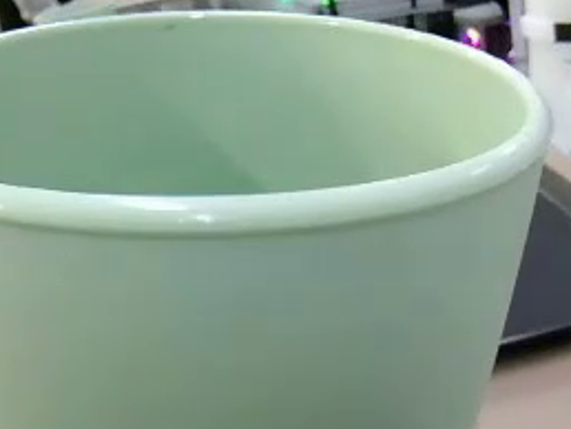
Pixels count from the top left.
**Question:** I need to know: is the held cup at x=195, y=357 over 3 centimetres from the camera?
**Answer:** yes

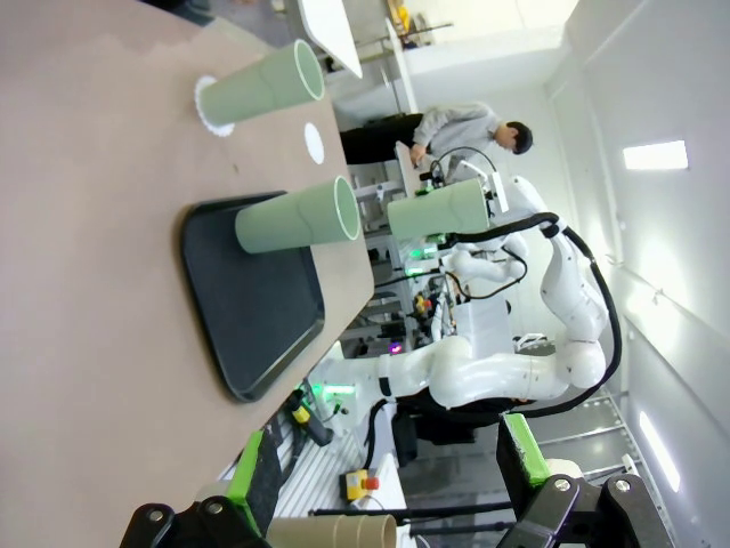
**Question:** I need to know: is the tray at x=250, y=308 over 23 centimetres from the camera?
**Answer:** yes

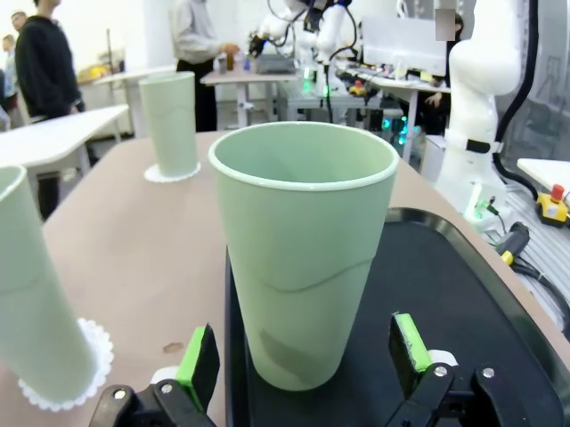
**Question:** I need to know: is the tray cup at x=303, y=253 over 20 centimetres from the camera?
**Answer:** no

